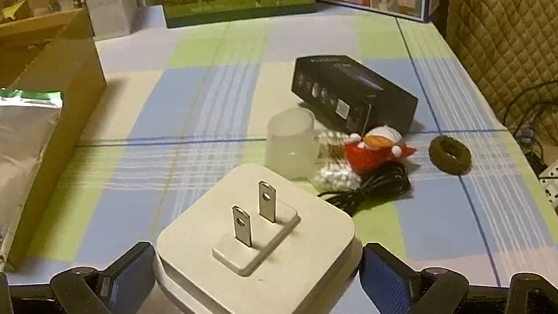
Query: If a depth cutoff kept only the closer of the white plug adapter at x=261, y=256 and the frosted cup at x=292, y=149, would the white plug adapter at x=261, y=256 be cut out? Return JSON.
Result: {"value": "no"}
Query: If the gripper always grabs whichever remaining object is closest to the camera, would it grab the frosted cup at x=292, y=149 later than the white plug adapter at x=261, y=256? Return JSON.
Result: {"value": "yes"}
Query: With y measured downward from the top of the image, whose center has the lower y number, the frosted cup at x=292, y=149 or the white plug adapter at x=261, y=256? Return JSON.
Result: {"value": "the frosted cup"}
